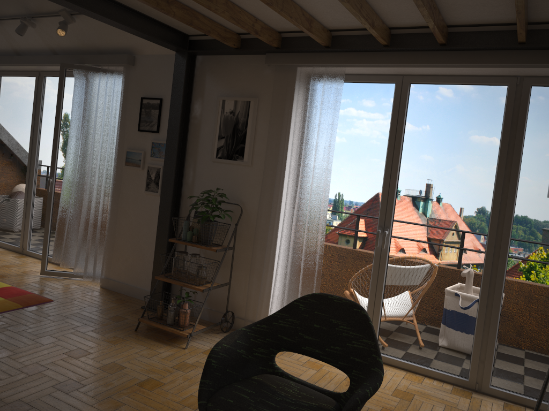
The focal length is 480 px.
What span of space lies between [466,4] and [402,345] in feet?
8.07

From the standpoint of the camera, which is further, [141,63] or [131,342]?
[141,63]

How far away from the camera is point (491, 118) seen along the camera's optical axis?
3385mm

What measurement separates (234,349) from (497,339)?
211cm

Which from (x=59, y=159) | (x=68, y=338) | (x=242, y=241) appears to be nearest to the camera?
(x=68, y=338)

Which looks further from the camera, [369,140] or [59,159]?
[59,159]

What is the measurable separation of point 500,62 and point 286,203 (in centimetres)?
182

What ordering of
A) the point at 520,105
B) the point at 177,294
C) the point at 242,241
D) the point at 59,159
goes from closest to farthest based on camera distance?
the point at 520,105 < the point at 242,241 < the point at 177,294 < the point at 59,159

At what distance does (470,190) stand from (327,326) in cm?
176

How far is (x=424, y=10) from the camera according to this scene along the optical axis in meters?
2.61

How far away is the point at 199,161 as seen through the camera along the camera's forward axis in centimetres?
431

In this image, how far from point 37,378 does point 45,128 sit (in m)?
3.66

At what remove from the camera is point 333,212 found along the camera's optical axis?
155 inches

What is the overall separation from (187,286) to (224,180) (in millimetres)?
979

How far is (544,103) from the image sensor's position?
3.23m

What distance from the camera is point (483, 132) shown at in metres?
3.41

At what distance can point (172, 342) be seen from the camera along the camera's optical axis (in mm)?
3651

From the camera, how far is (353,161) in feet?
12.7

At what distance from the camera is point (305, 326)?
91.5 inches

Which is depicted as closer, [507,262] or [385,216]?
[507,262]

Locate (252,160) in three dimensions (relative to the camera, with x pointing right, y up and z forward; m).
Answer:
(-0.19, 0.21, 4.05)

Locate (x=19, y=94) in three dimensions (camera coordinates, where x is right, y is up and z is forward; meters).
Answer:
(-3.21, 1.14, 5.98)

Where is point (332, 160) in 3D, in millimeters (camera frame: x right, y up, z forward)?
(450, 194, 3672)
